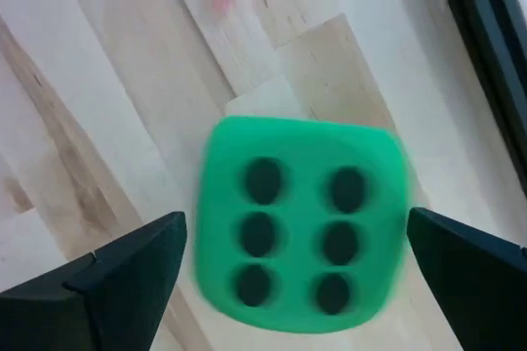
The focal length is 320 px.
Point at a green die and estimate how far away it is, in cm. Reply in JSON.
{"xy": [301, 215], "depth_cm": 11.1}
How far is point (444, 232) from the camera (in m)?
0.09
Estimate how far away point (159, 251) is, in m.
0.09
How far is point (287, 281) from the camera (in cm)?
11.3
